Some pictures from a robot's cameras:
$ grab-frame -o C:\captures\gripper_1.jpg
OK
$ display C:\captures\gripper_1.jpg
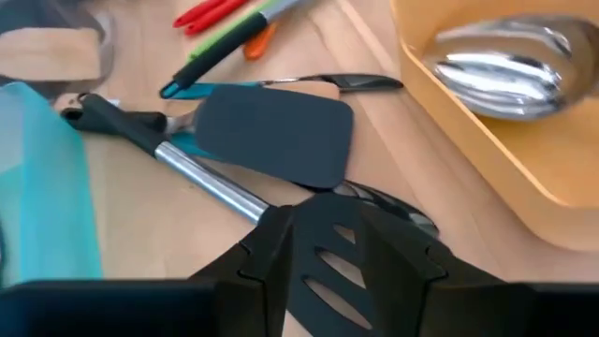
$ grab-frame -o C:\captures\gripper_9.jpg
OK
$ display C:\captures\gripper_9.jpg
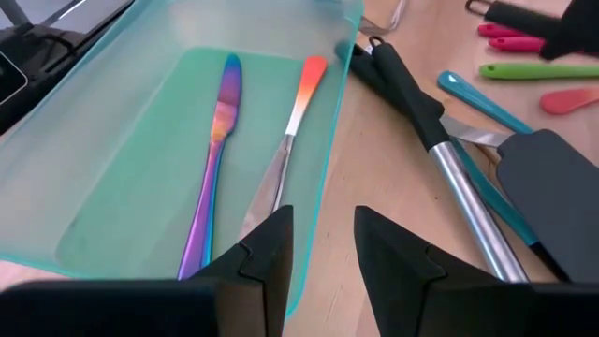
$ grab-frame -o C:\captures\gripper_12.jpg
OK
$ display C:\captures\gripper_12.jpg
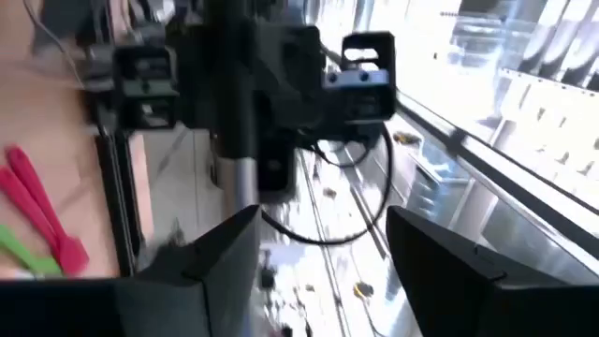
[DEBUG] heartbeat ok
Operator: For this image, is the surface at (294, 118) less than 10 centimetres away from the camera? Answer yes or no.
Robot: no
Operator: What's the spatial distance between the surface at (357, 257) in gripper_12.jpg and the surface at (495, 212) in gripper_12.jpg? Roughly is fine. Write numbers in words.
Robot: one hundred ninety centimetres
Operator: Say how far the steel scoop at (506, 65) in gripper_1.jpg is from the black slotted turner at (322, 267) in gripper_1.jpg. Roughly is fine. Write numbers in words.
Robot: eighteen centimetres
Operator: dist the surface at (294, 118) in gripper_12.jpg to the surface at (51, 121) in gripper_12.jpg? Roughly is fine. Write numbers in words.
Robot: thirty-six centimetres
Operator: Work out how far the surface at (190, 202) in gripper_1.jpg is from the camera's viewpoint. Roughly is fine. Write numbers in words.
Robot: twenty-five centimetres
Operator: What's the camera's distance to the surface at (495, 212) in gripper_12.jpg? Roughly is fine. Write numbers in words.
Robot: two hundred fifty-one centimetres
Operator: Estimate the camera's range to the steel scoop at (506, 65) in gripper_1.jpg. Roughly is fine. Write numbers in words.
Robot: twenty centimetres
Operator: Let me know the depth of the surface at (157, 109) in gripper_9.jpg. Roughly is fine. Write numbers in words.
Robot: twenty-eight centimetres
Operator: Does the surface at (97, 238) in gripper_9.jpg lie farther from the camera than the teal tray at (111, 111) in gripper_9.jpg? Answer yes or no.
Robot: no
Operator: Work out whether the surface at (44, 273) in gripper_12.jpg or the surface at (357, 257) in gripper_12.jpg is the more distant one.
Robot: the surface at (357, 257) in gripper_12.jpg
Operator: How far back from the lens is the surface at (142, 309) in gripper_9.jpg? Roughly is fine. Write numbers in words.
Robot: three centimetres
